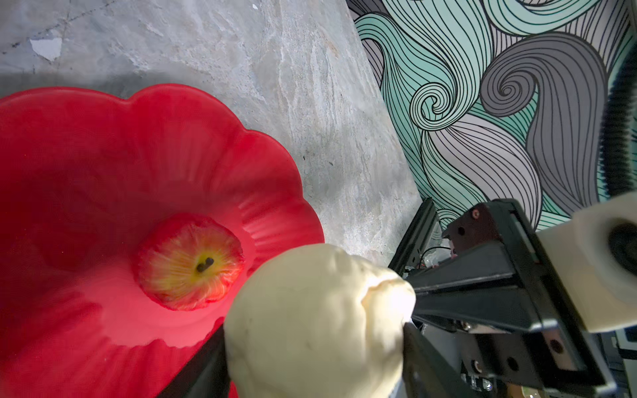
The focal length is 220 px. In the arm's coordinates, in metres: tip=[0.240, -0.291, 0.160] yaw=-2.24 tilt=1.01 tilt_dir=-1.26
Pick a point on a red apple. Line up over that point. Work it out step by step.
Red apple: at (189, 262)
Going straight down, the gripper lands at: (312, 334)
Error right in the image: about -0.030 m
Error up in the image: about 0.031 m
Image right, in the arm's axes = (cos(yaw), sin(yaw)) = (cos(-2.24), sin(-2.24)) = (-0.620, -0.784)
Image up, in the arm's axes = (-sin(yaw), cos(yaw)) = (0.784, -0.620)
Move = error right * image right + error up * image up = -0.030 * (-0.620, -0.784) + 0.031 * (0.784, -0.620) = (0.043, 0.004) m
Target = tip + move = (0.240, -0.291) + (0.043, 0.004) = (0.283, -0.287) m
Distance to move = sqrt(0.043^2 + 0.004^2) = 0.043 m
Lined up before moving (within 0.02 m)? 0.043 >= 0.02, so no
